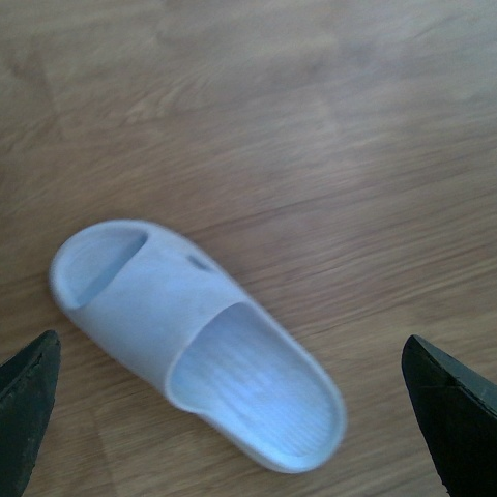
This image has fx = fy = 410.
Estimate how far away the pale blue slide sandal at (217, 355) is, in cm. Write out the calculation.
Physical size: about 25.7 cm
Edge pixels: (76, 234), (332, 454)
Size in pixels = sqrt((332 - 76)^2 + (454 - 234)^2) = 338 px
Distance from the camera = focal length * physical size / size in pixels = 410 * 25.7 / 338 = 31.2 cm
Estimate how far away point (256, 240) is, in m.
0.37
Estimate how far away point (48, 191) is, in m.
0.36
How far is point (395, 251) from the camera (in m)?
0.39
